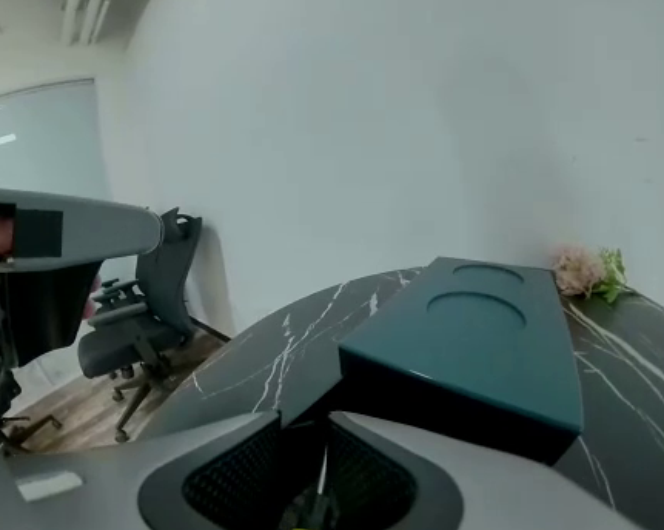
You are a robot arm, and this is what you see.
1. is the spot at 187,99 nearer to camera compared to the spot at 274,378
True or false?
False.
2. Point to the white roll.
White roll not visible.
3. Range to the spot at 233,214 in inches? Just the number.
35.8
